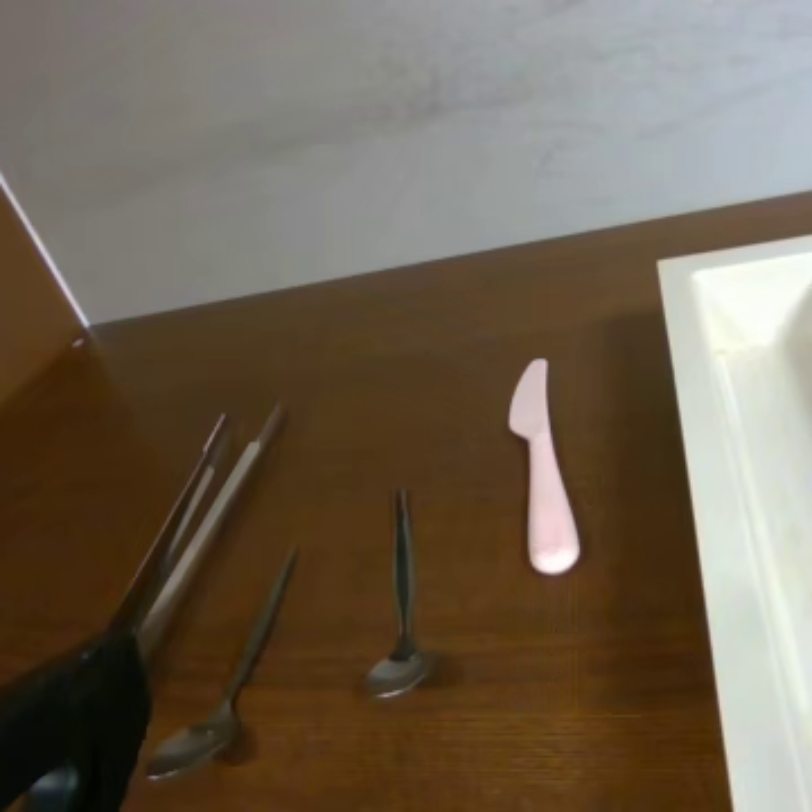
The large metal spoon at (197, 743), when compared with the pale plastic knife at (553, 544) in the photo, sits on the left.
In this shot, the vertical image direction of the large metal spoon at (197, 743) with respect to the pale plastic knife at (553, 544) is down.
